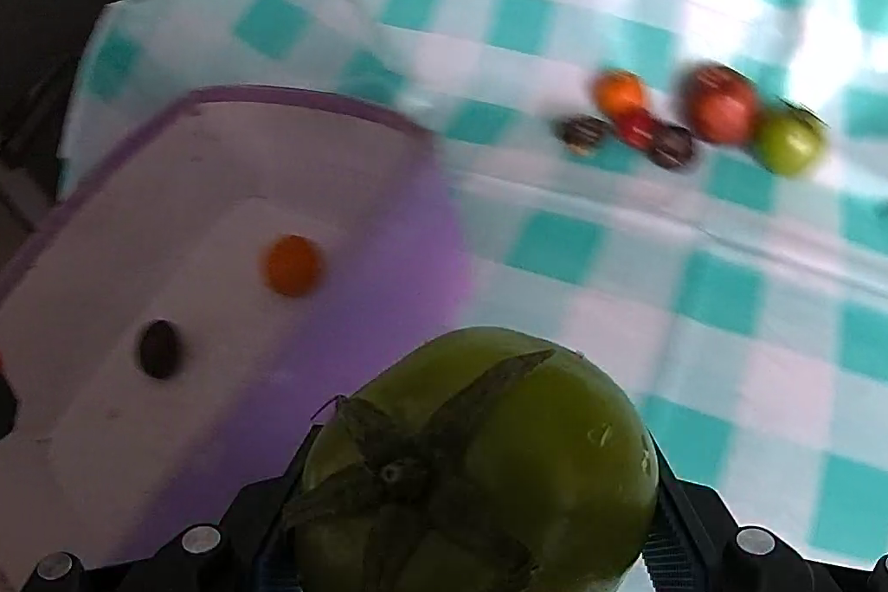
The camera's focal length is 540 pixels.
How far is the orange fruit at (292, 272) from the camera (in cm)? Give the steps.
Actual size ≈ 4.2 cm
Endpoints: (292, 234), (292, 297)
Apparent size = 297 - 234 = 63 px
Depth = focal length · actual size / apparent size = 540 · 4.2 / 63 = 36.0 cm
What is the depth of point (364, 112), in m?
0.287
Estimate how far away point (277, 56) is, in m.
0.410
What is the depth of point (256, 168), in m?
0.393
